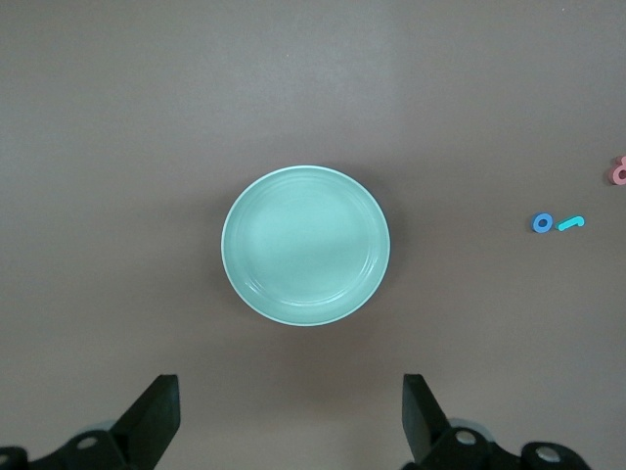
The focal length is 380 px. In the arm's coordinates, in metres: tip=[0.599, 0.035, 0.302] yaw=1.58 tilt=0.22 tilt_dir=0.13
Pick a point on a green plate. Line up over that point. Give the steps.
Green plate: pixel (305, 235)
Where the gripper would land: (299, 213)
Error right in the image ≈ 0.007 m
Error up in the image ≈ -0.028 m
Image right, in the arm's axes = (cos(yaw), sin(yaw)) = (cos(1.58), sin(1.58)) = (-0.009, 1.000)
Image up, in the arm's axes = (-sin(yaw), cos(yaw)) = (-1.000, -0.009)
Move = error right · image right + error up · image up = 0.007 · (-0.009, 1.000) + (-0.028) · (-1.000, -0.009) = (0.028, 0.007) m
Target = tip + move = (0.599, 0.035) + (0.028, 0.007) = (0.627, 0.042) m
Length of the move = √(0.028² + 0.007²) = 0.029 m
Lined up already (within 0.02 m)? 0.029 ≥ 0.02, so no
